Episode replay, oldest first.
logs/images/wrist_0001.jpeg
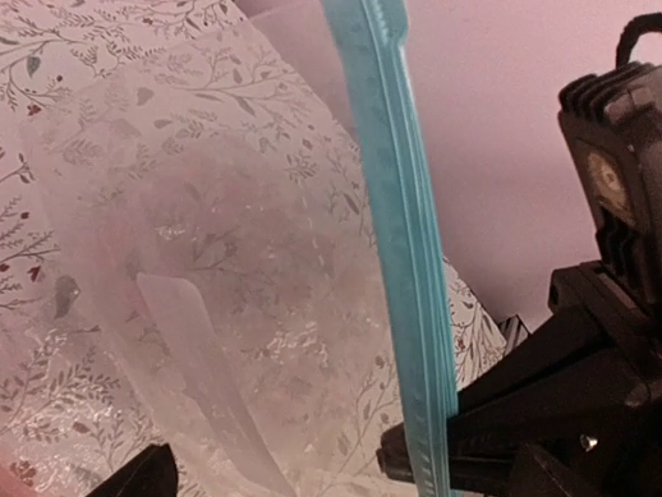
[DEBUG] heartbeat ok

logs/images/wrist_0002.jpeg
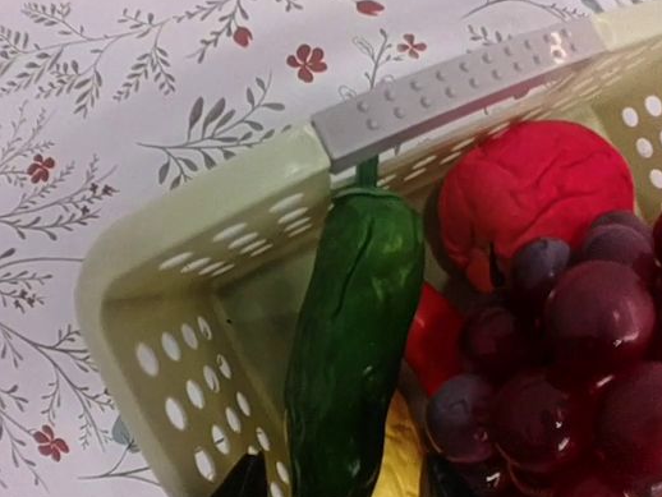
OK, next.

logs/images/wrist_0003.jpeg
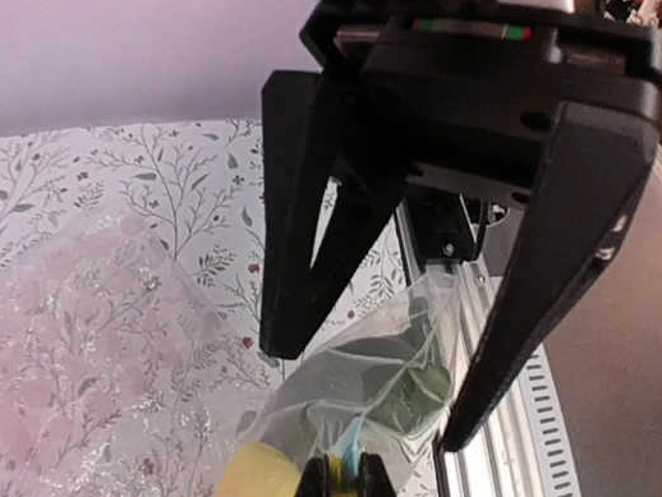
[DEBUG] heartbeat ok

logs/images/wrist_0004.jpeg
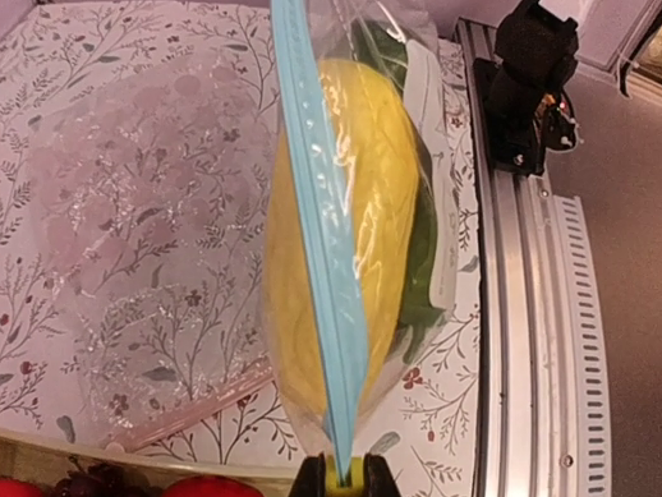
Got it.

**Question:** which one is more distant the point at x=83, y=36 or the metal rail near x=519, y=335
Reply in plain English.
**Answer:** In terms of distance to the camera, between the point at x=83, y=36 and the metal rail near x=519, y=335 the larger belongs to the point at x=83, y=36.

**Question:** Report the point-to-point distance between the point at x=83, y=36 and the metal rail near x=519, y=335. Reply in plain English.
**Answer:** The straight-line distance between the point at x=83, y=36 and the metal rail near x=519, y=335 is 66.1 cm.

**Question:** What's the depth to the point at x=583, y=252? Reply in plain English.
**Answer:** The image puts the point at x=583, y=252 at a depth of 40.3 cm.

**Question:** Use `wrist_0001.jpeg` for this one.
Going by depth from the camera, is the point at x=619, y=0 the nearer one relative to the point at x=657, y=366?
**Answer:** no

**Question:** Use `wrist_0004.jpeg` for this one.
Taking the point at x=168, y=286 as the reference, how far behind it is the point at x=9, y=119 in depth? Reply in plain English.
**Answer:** The point at x=9, y=119 is farther from the camera than the point at x=168, y=286 by 7.7 cm.

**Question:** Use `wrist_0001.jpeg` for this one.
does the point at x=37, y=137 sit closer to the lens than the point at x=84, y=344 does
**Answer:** no

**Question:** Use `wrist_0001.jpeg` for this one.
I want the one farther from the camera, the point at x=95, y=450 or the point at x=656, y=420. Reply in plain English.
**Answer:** Of the two, the point at x=95, y=450 and the point at x=656, y=420, the farther is the point at x=95, y=450.

